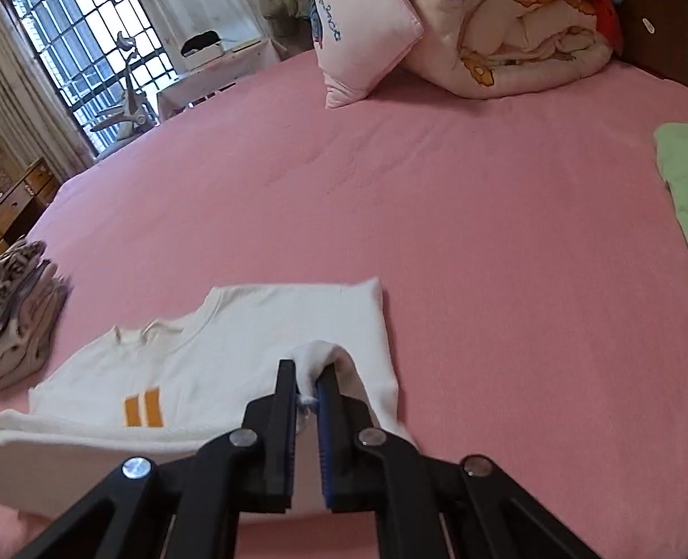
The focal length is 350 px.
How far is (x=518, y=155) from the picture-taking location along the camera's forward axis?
44.3cm

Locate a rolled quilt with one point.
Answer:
[501, 3]

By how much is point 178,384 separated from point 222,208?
1.071 ft

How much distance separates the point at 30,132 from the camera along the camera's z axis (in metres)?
1.538

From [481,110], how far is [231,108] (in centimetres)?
80.5

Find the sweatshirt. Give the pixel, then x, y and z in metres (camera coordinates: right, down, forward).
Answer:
(246,341), at (-0.100, 0.064, 0.343)

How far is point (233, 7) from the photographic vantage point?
64.93 inches

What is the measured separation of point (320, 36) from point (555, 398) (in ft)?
2.628

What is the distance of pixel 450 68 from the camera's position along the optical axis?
1.836 ft

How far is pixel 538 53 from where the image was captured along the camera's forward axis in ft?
1.855

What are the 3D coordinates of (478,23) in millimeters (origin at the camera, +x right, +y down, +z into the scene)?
(292, -515, 523)

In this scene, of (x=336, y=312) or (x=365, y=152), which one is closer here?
(x=336, y=312)

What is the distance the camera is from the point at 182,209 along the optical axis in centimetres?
59.6

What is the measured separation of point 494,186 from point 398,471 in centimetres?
42.5

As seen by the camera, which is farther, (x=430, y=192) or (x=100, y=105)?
(x=100, y=105)

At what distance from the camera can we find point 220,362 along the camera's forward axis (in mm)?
334

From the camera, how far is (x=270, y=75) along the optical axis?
1.167 metres

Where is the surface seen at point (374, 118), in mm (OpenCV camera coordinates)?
(67, -319, 632)

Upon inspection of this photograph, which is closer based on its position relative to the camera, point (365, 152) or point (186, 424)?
point (186, 424)
